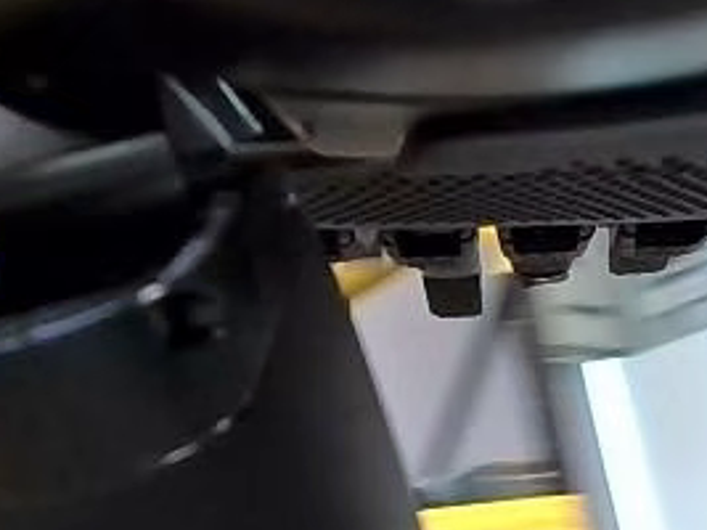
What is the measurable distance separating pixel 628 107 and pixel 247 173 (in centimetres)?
2.8

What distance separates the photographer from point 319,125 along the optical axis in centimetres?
6.1

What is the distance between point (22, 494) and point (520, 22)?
4.6cm

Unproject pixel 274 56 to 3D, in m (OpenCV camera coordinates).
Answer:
(-0.005, -0.013, 0.057)

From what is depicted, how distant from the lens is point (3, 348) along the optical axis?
5.5 centimetres

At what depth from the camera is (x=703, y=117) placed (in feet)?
0.19

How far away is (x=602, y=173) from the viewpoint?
7.2 centimetres

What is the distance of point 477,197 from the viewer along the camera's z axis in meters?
0.08

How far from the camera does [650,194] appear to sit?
7.8 cm

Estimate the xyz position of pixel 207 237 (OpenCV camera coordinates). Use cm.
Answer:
(-1.0, -0.2, 5.8)

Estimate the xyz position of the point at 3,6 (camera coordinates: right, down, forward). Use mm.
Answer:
(-21, -16, 57)

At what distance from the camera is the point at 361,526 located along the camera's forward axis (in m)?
0.06

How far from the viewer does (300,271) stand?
0.207ft

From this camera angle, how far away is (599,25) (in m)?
0.05
